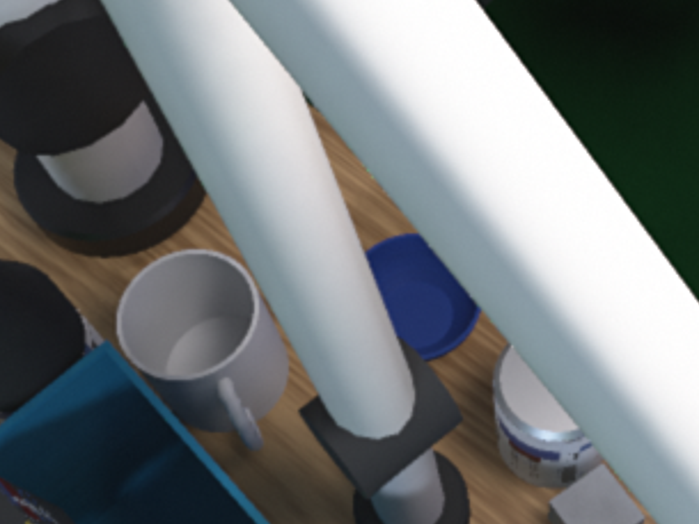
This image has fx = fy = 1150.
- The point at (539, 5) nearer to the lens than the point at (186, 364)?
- No
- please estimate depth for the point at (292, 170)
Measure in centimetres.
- 38.2 centimetres
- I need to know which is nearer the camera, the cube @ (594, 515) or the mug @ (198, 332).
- The cube
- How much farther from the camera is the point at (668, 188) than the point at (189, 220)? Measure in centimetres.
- 68.3 centimetres
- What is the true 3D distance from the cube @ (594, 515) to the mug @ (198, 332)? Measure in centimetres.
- 30.7 centimetres
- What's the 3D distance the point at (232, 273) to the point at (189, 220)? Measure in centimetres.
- 12.8 centimetres
